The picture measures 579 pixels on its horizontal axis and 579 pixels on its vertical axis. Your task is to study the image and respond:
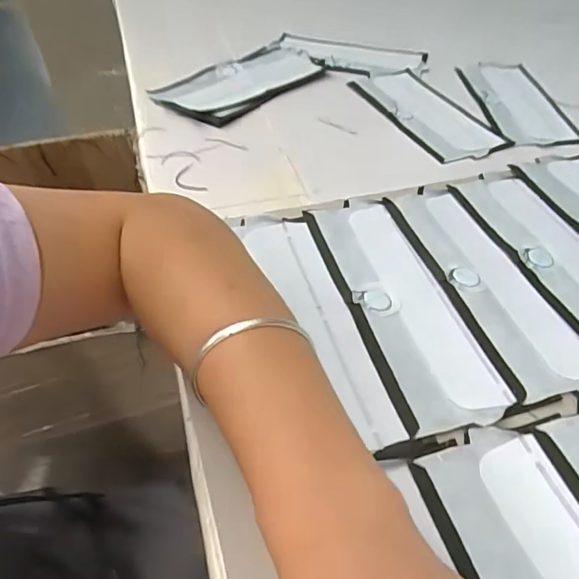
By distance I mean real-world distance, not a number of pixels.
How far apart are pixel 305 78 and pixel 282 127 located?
0.120m

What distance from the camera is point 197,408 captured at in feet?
0.904

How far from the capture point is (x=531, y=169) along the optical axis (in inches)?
18.92

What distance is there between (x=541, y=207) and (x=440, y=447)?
0.272 m

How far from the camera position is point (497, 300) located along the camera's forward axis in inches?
13.96

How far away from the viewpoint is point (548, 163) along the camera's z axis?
0.479 metres

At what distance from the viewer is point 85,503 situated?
0.452m

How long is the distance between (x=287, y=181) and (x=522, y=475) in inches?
14.40

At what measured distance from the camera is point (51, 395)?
48.1 cm

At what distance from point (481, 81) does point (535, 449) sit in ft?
1.831

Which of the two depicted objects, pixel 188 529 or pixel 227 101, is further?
pixel 227 101

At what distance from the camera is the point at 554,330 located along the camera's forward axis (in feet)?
1.090

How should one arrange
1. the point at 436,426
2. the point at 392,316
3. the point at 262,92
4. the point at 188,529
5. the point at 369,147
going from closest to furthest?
the point at 436,426, the point at 392,316, the point at 188,529, the point at 369,147, the point at 262,92

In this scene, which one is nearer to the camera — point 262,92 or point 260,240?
point 260,240

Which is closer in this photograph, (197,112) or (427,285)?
(427,285)

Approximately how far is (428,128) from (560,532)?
0.494 metres

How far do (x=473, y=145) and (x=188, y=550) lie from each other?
535mm

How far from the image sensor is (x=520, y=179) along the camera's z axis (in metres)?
0.463

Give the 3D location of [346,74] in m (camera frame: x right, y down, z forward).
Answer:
(0.084, -0.291, 0.694)

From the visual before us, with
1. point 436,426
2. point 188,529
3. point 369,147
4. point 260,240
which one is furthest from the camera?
point 369,147

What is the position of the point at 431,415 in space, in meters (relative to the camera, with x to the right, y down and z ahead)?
(0.090, 0.079, 0.291)

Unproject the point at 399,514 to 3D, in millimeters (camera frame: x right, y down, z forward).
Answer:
(42, 86, 175)

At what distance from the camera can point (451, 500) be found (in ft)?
0.830
